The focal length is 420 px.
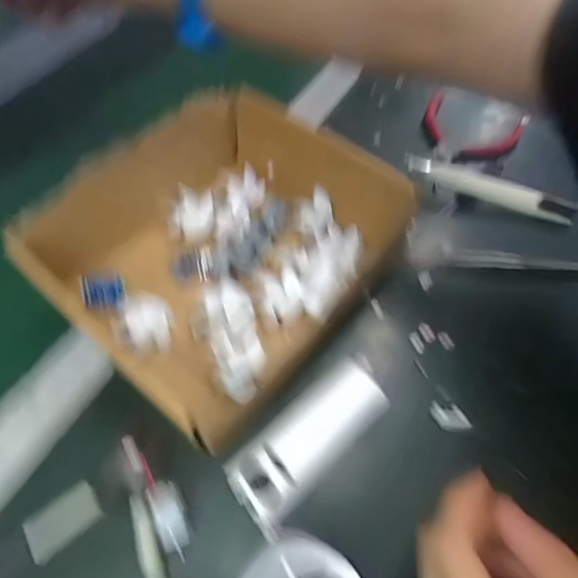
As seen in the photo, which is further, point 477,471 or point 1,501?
point 1,501

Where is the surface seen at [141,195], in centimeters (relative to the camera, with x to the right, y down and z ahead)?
(-11.5, -7.3, 32.4)

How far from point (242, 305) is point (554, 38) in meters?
0.233

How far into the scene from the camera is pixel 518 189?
36.8 cm

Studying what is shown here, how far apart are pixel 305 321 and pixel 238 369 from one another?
2.26 inches

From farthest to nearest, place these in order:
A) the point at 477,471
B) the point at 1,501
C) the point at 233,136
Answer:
the point at 233,136, the point at 1,501, the point at 477,471

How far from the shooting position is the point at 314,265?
0.314m

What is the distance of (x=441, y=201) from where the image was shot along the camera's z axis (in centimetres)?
37.7

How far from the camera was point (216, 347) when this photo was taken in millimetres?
275

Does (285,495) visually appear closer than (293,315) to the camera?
Yes

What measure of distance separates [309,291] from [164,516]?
0.170 metres

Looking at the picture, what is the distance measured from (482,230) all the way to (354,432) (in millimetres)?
224

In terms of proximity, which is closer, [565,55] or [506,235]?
[565,55]

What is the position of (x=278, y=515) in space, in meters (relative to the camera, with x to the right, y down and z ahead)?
(-0.006, 0.127, 0.228)

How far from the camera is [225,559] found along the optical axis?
25.2 cm

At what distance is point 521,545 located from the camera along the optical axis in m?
0.184

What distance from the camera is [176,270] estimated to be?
1.030 ft

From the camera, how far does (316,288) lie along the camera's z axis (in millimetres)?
302

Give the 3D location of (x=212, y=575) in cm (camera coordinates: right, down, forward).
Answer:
(-4.6, 17.4, 24.3)

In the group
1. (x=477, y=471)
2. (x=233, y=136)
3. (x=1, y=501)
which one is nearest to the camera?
(x=477, y=471)

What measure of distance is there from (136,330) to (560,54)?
304 millimetres

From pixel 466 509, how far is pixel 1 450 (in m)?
0.268

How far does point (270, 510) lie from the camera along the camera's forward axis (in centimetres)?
22.9
